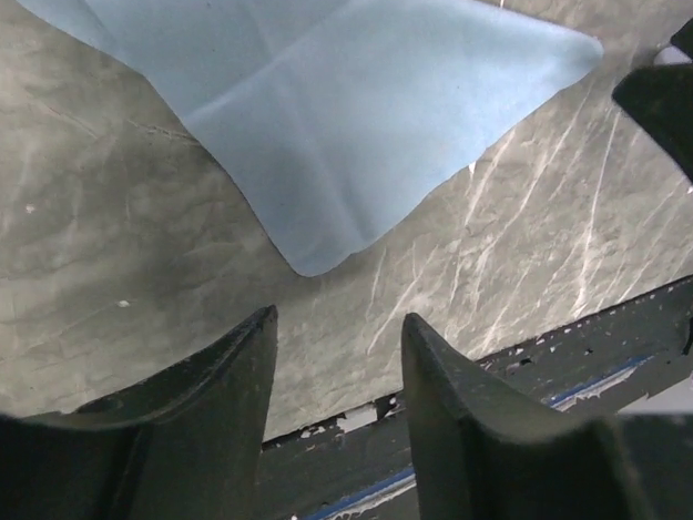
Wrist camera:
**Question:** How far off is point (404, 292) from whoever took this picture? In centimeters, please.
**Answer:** 19.3 centimeters

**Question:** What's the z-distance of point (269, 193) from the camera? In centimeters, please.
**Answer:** 14.3 centimeters

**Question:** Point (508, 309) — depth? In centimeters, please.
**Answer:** 23.4 centimeters

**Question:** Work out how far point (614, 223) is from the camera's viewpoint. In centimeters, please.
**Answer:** 24.4 centimeters

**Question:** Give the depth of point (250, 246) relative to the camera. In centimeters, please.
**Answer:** 14.9 centimeters

